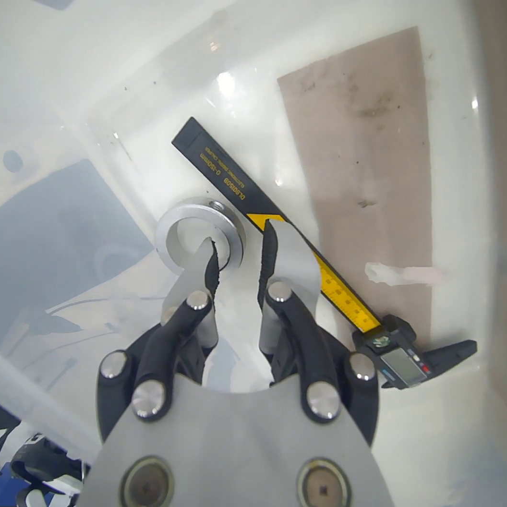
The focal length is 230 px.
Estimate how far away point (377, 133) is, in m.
0.10
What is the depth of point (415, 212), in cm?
11.6
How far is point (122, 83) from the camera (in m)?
0.10
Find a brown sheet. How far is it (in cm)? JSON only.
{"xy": [357, 106], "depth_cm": 9.8}
